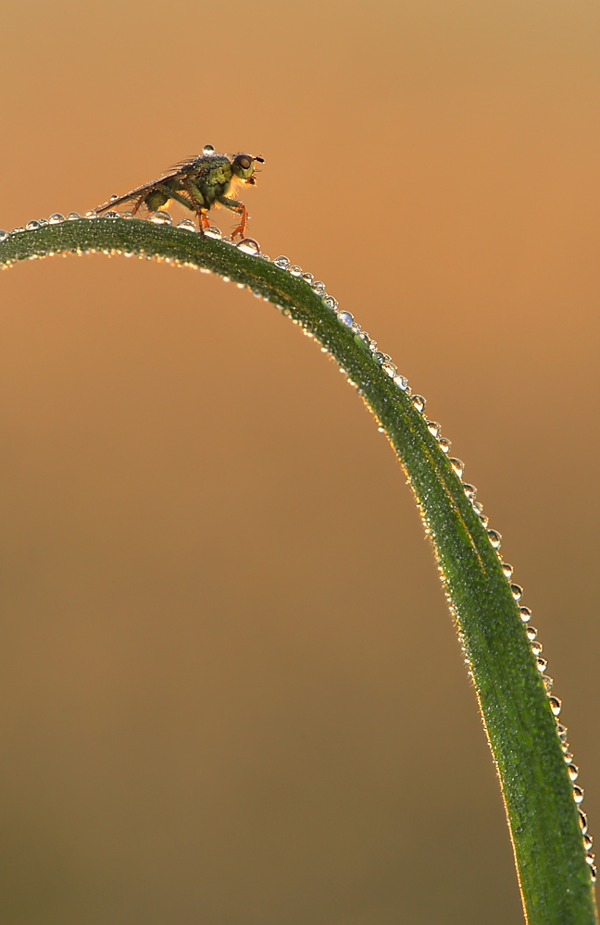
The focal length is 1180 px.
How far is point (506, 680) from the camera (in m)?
0.045
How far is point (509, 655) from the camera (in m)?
0.045
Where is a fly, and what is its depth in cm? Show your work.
Pixel: (196, 187)
Endpoints: (96, 209), (263, 163)
Size in pixels = √((263 - 96)² + (209 - 163)²) = 173 px
True size ≈ 1.0 cm
Distance = focal length · true size / size in pixels = 1180 · 1.0 / 173 = 6.8 cm
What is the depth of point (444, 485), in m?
0.046
